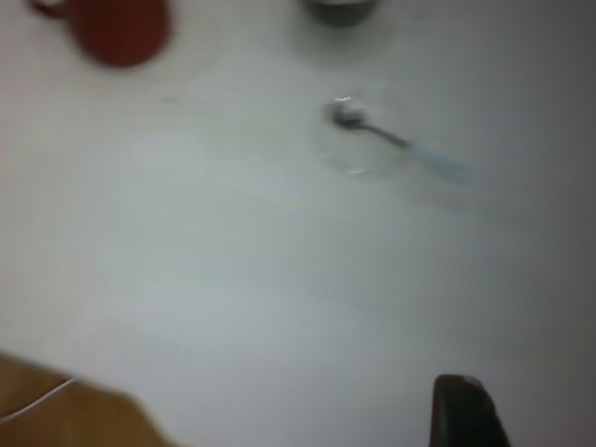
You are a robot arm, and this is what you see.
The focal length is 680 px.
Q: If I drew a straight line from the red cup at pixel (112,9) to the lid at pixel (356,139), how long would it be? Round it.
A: 22 cm
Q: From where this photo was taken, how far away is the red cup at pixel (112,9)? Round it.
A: 54 cm
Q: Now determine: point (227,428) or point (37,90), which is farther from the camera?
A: point (37,90)
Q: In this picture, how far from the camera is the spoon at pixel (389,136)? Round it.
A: 57 cm
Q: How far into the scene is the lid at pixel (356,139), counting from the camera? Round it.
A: 57 cm
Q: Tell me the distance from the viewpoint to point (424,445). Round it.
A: 45 cm
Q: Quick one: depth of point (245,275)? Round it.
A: 51 cm
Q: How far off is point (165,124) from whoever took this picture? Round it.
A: 57 cm
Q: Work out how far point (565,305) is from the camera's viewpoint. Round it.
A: 50 cm
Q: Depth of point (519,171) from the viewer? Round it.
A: 55 cm
